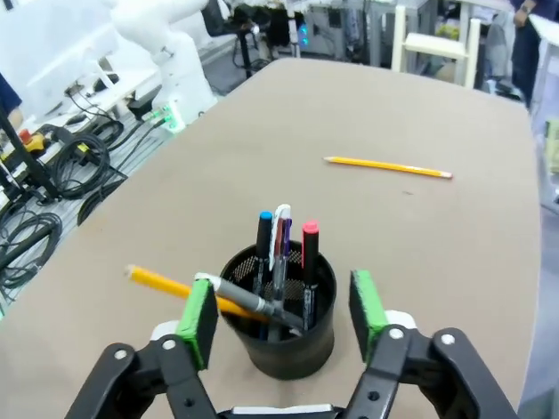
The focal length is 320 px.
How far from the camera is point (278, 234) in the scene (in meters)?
0.223

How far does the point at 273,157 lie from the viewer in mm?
467

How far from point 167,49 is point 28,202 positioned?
0.576 m

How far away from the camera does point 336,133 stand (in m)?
0.489

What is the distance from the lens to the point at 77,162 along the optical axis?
2.535ft

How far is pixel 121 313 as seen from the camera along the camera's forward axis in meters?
0.317

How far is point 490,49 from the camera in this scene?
7.119 ft

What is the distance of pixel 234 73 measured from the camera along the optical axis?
2.789 meters

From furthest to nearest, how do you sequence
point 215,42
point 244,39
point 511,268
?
point 215,42 → point 244,39 → point 511,268

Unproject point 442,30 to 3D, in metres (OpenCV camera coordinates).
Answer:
(1.756, -1.935, 2.792)

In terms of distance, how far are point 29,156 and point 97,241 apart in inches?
16.04

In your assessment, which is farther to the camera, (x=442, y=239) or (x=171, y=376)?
(x=442, y=239)

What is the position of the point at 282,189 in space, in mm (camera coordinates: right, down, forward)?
(4, -26, 417)

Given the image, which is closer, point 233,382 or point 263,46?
point 233,382

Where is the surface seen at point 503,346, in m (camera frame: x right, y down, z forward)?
(0.212, 0.128, 0.233)

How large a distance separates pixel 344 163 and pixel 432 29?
2.588m

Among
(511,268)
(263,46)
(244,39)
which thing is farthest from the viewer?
(263,46)

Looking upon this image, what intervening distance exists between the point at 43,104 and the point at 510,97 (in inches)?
78.17

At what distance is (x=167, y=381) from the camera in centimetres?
8.0

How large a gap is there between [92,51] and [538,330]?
2039 millimetres

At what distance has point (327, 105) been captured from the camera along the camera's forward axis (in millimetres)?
552

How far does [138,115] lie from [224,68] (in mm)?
2330

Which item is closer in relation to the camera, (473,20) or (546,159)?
(473,20)
